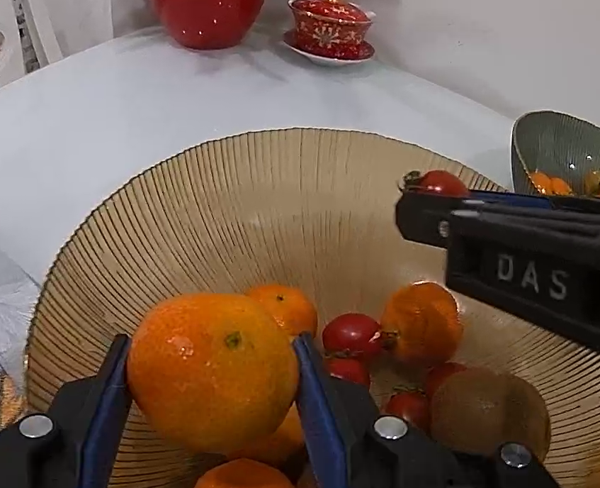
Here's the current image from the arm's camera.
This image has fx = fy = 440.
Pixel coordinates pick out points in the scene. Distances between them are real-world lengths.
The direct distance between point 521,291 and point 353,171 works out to 192 mm.
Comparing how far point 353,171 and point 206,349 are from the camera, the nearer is point 206,349.
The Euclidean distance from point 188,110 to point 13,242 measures 218 mm.
